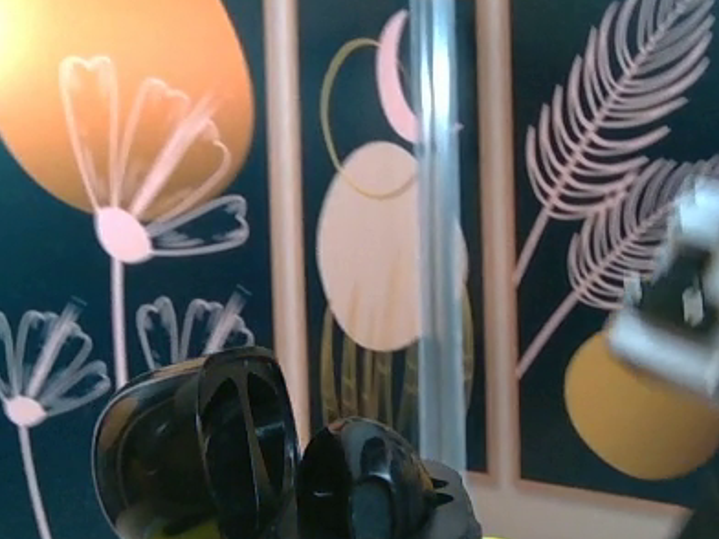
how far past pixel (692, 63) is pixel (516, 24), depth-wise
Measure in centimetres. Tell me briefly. From the camera, pixel (516, 24) is more distant than pixel (692, 63) by 12.8 cm.
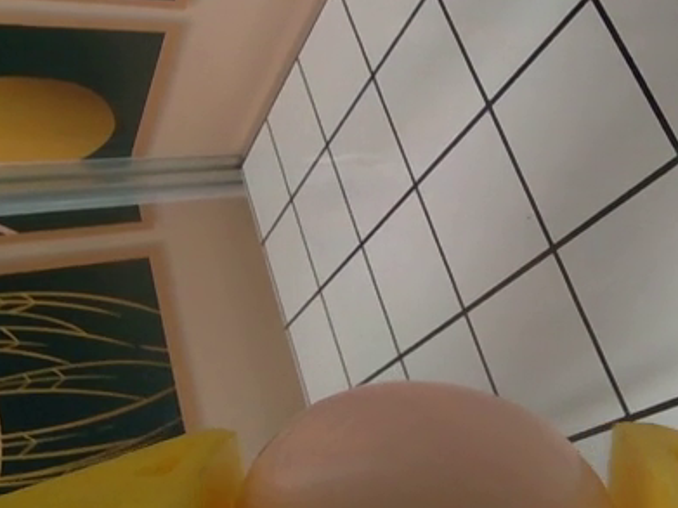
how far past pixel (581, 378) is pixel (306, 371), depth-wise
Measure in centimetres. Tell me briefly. From the camera, pixel (306, 371) is more distant than pixel (581, 378) by 34.2 cm.
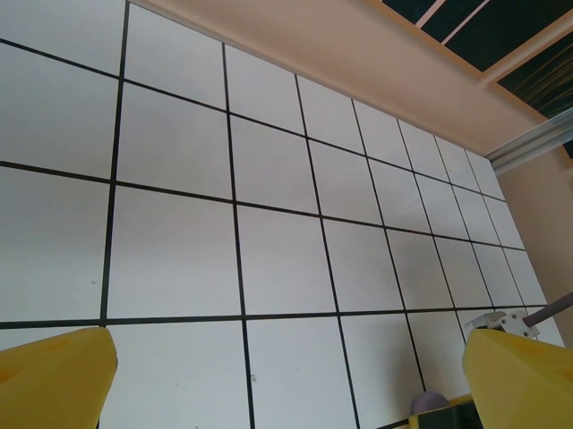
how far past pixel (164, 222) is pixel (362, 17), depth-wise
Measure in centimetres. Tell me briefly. From the camera, pixel (362, 17) is more distant than pixel (164, 222) by 15.2 cm.
